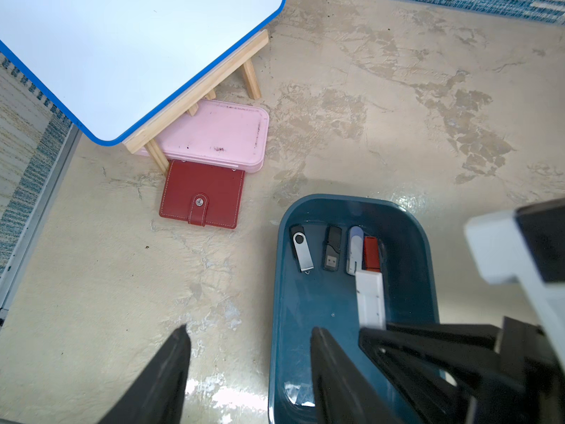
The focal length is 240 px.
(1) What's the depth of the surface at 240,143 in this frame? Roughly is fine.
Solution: The surface at 240,143 sits about 32 cm away.
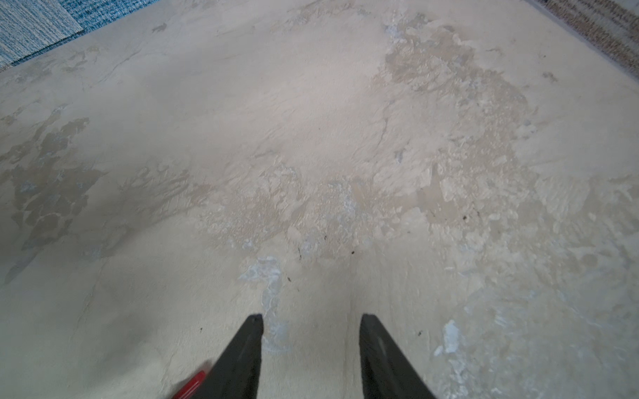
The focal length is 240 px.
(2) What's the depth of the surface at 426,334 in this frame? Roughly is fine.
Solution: The surface at 426,334 sits about 15 cm away.
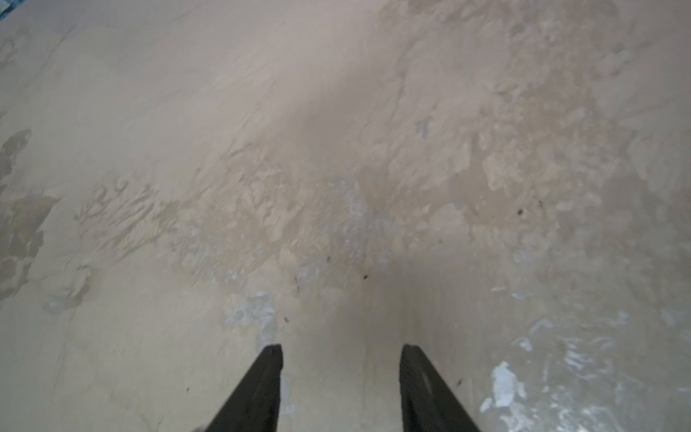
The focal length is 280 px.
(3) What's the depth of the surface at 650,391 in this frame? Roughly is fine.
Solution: The surface at 650,391 sits about 11 cm away.
